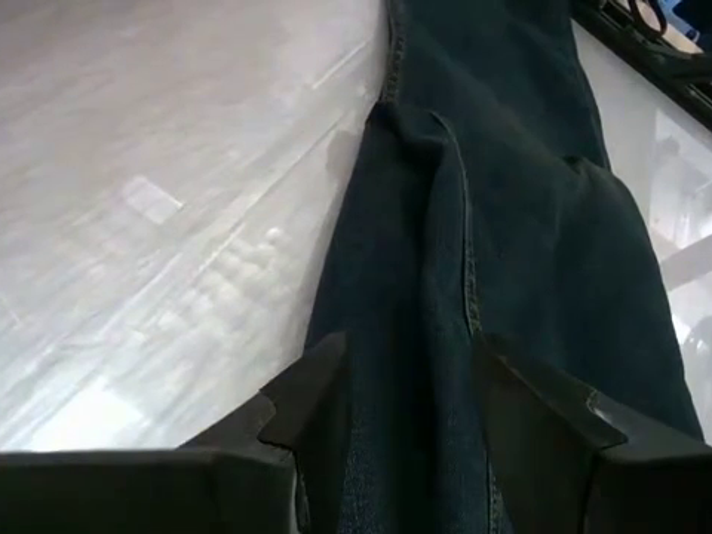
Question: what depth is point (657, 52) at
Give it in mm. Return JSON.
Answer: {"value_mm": 480}

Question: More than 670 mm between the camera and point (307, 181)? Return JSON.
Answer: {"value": false}

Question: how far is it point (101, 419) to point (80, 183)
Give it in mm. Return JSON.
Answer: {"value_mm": 116}

